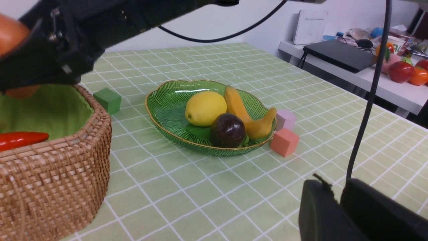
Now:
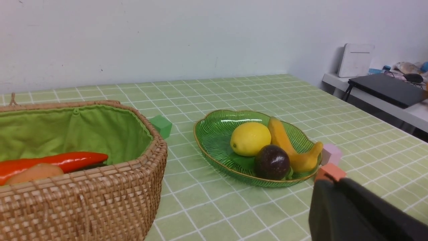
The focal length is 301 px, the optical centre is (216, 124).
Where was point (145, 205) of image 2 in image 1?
[90, 182]
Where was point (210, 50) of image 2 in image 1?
hidden
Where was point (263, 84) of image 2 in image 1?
[220, 54]
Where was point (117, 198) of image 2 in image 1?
[55, 177]
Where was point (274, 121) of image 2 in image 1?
[229, 89]
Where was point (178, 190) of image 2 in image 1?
[131, 165]
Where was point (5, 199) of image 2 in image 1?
out of view
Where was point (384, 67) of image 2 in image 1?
[337, 34]
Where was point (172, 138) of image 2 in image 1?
[122, 111]
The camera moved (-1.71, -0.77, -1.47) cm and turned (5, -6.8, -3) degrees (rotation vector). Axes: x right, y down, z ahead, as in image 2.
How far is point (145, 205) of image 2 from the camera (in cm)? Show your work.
In image 1: (90, 182)
Lens distortion: small
Without the rotation = (90, 182) rotated by (-5, 6.8, 3) degrees = (125, 201)
Shift in x = 125 - 145 = -20 px
Pixels from centre = 125 - 216 = -91 px
Depth = (focal length * move right - pixels from centre * move ahead) / shift = (301 * (-1.71) - (-91) * (-1.47)) / (-20) = (-514.71 - 133.77) / (-20) = -648.48 / (-20) = 32.4 cm
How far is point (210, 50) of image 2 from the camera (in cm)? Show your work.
In image 1: hidden, so can't triangulate
Depth: about 87.1 cm
